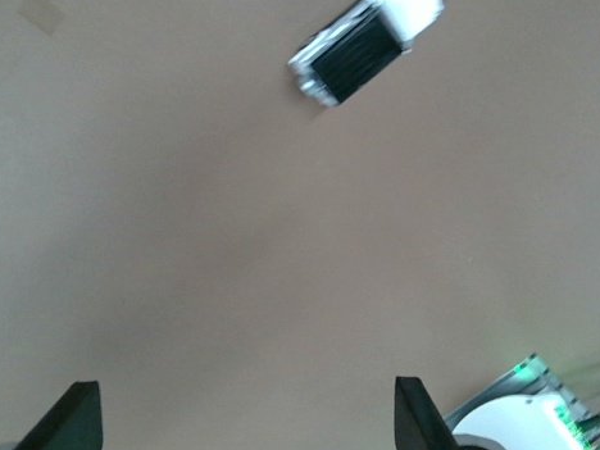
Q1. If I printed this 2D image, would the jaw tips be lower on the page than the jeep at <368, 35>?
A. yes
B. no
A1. A. yes

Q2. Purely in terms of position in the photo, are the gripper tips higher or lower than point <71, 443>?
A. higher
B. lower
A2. A. higher

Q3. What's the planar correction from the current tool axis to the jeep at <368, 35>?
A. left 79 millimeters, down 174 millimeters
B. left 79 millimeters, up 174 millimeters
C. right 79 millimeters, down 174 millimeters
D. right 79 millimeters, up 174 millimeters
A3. D. right 79 millimeters, up 174 millimeters

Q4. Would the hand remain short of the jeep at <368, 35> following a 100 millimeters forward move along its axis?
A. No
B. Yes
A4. B. Yes

